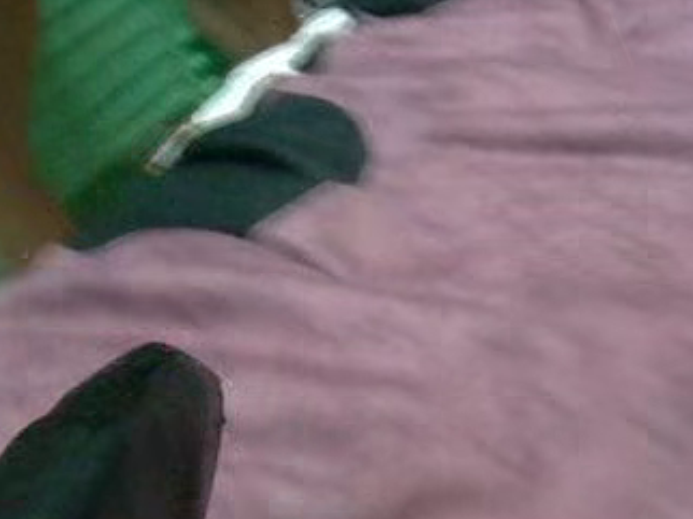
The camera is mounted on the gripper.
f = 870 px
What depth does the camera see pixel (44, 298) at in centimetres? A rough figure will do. ~23 centimetres
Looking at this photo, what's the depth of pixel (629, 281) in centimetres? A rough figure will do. ~14 centimetres
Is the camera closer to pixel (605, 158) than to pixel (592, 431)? no
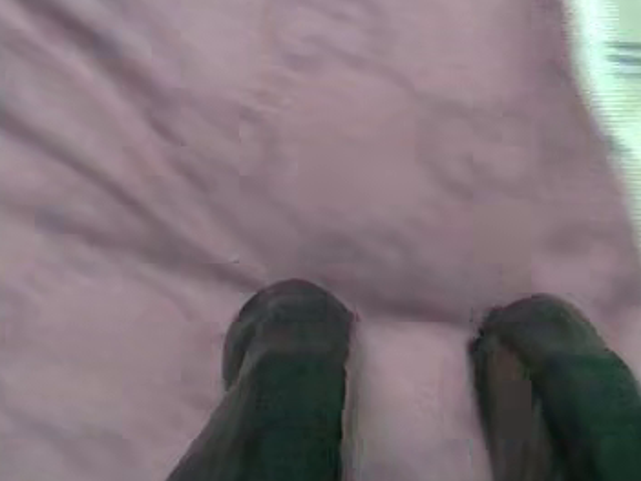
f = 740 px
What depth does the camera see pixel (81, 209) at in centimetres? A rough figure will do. ~11 centimetres
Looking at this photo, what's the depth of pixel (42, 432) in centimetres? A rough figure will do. ~10 centimetres
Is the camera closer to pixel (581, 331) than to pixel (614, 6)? yes
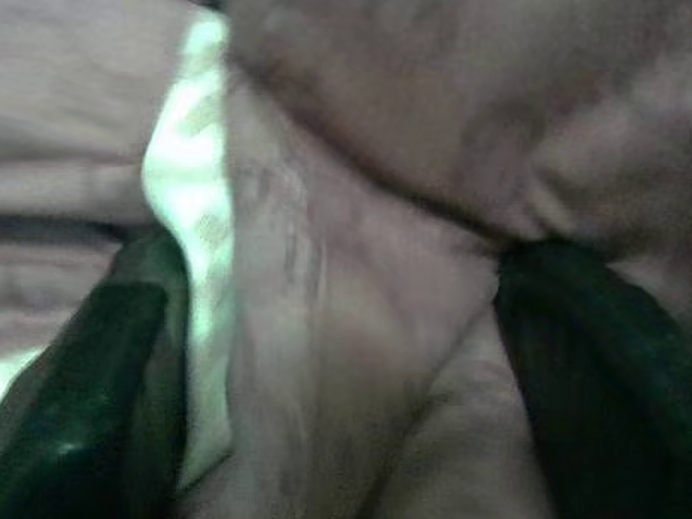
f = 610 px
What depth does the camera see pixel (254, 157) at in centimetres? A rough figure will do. ~8 centimetres
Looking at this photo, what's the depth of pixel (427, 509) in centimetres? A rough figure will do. ~8 centimetres
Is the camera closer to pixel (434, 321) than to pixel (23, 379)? no
